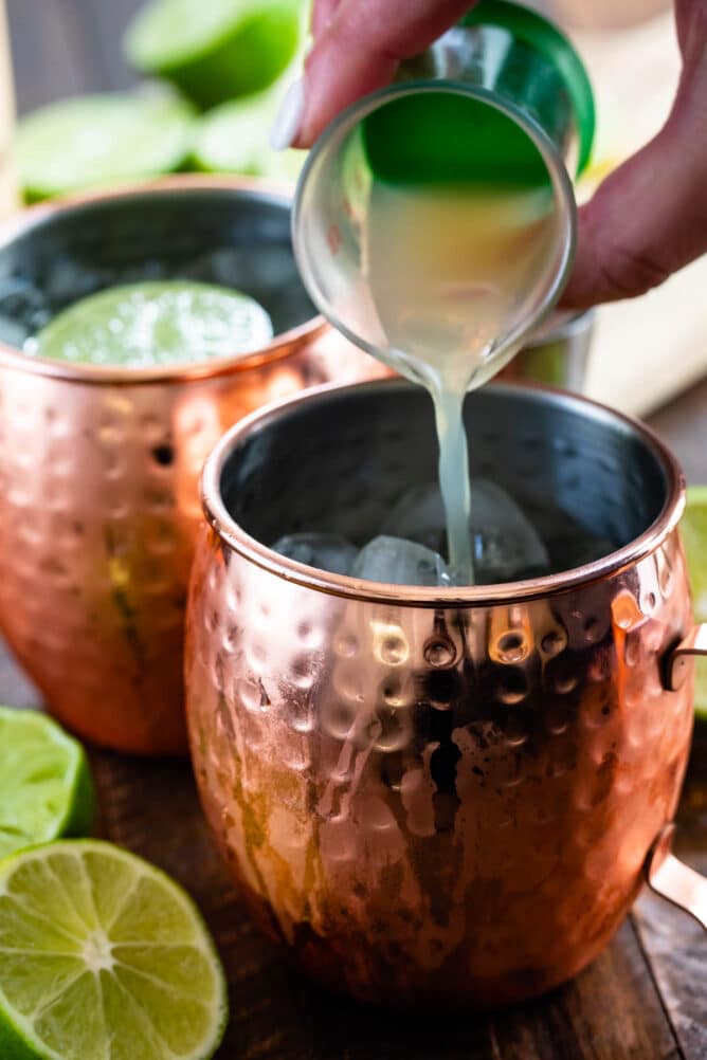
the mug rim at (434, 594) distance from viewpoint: 30 cm
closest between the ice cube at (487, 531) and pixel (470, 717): Pixel (470, 717)
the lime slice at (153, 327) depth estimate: 41 cm
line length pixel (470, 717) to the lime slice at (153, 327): 14 cm
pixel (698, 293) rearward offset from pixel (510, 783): 23 cm
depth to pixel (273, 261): 43 cm
